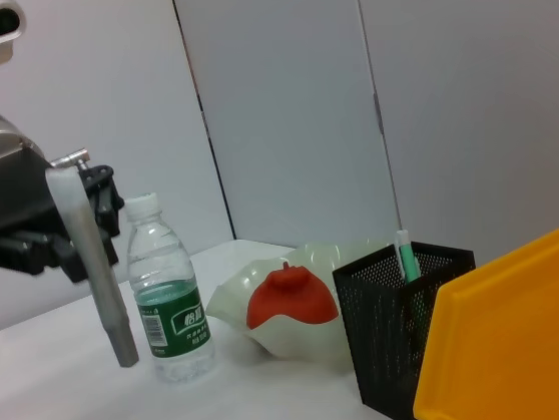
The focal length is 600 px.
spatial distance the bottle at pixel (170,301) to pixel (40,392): 19 cm.
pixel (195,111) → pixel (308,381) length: 60 cm.
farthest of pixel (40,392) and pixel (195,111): Pixel (195,111).
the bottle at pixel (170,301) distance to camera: 55 cm.
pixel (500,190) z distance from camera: 59 cm.
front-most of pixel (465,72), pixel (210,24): Pixel (465,72).
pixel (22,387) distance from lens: 65 cm.
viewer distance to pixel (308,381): 52 cm.
